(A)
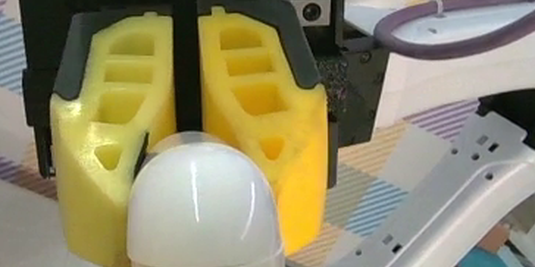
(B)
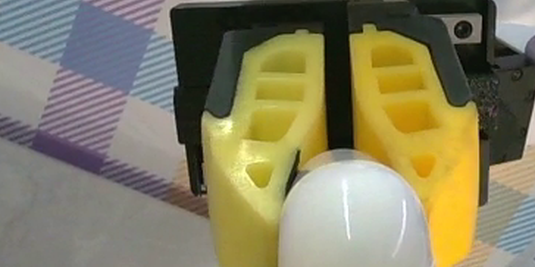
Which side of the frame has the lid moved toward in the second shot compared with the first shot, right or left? Right
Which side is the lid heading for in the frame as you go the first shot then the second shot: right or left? Right
